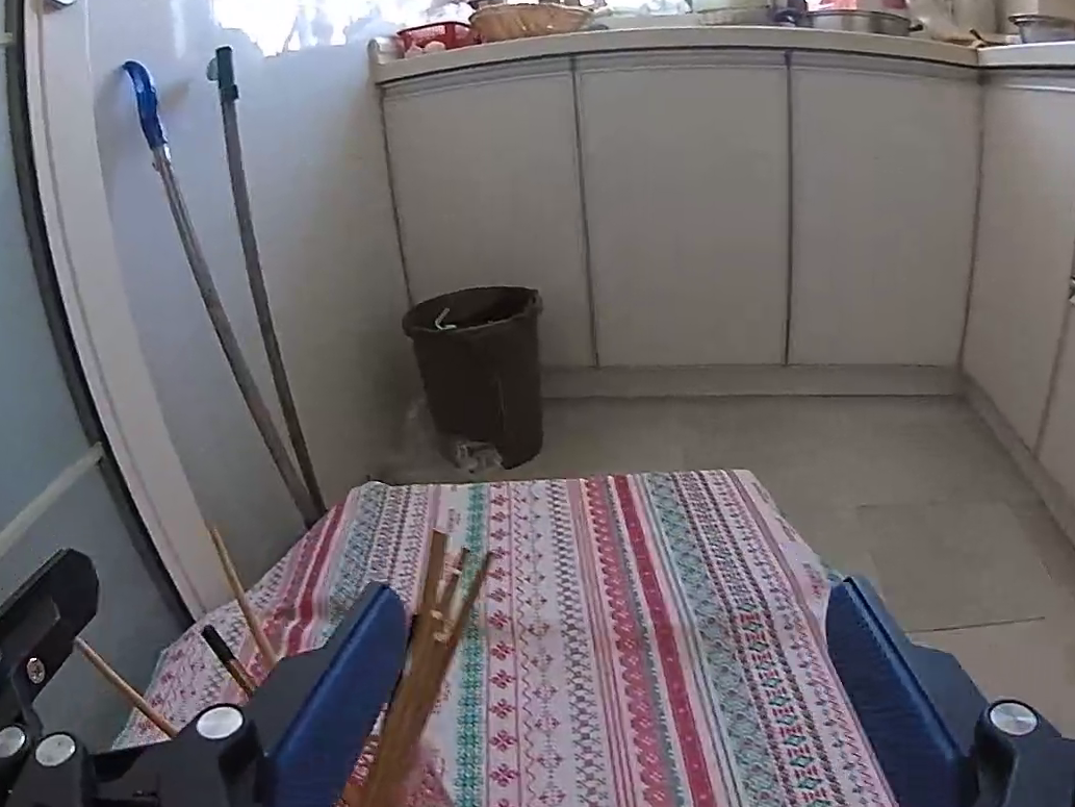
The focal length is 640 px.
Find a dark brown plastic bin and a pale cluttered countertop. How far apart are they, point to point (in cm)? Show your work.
Dark brown plastic bin: pixel (477, 372), depth ≈ 108.1 cm
Pale cluttered countertop: pixel (681, 38), depth ≈ 101.2 cm
Offset in the image plane ≈ 70.8 cm
Depth offset = 108.1 - 101.2 = 6.9 cm
Distance = √(offset in the image plane² + depth offset²) = √(70.8² + 6.9²) = 71.1 cm
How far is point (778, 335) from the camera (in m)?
1.291
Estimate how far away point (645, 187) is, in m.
1.169
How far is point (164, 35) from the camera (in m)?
0.517
